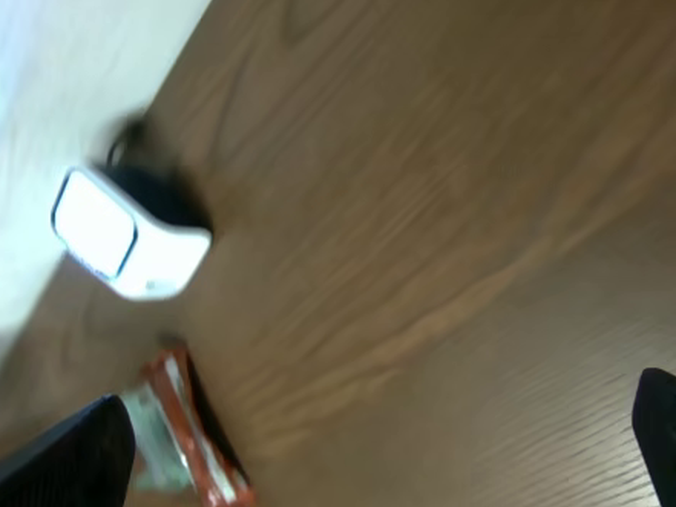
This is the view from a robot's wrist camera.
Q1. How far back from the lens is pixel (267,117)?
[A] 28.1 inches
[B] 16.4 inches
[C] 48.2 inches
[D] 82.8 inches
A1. [B] 16.4 inches

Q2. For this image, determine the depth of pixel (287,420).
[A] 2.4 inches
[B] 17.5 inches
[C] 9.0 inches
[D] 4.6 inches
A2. [B] 17.5 inches

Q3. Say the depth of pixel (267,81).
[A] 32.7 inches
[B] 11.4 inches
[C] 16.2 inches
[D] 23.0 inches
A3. [C] 16.2 inches

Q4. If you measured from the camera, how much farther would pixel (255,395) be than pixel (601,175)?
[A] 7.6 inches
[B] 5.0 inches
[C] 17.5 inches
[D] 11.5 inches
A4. [A] 7.6 inches

